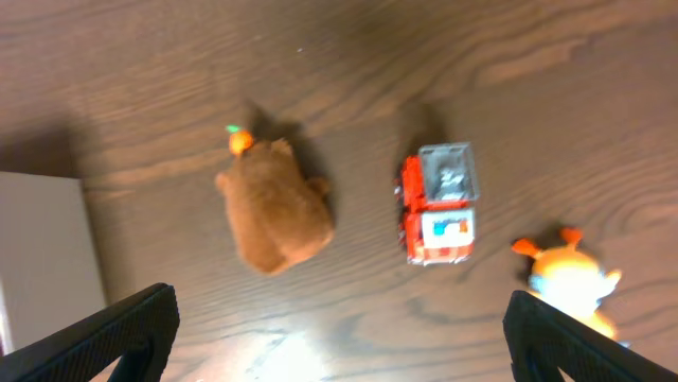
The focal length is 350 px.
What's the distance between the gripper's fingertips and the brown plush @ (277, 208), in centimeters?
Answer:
The distance separating the brown plush @ (277, 208) from the fingertips is 17.8 cm.
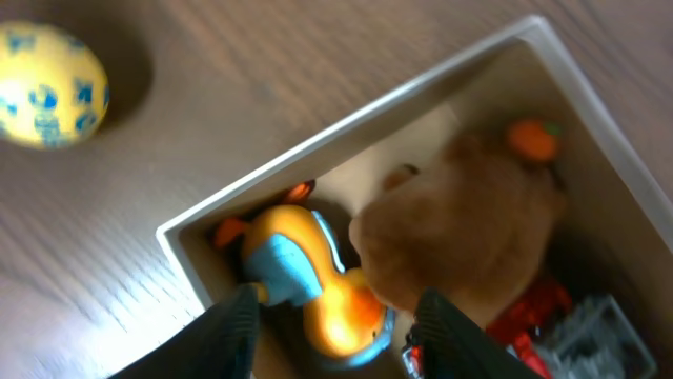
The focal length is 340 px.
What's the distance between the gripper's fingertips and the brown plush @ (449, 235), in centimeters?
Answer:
The distance separating the brown plush @ (449, 235) from the fingertips is 7.5 cm.
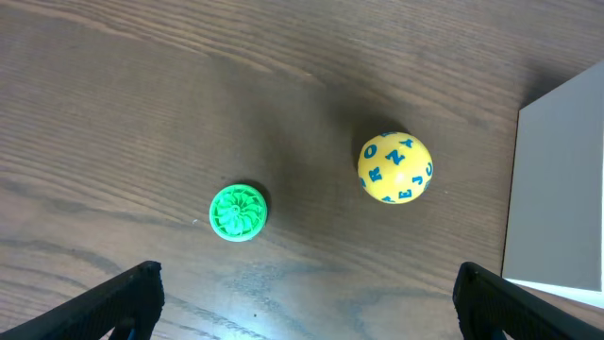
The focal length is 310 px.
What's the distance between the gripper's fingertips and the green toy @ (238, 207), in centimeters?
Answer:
The distance separating the green toy @ (238, 207) from the fingertips is 19.0 cm.
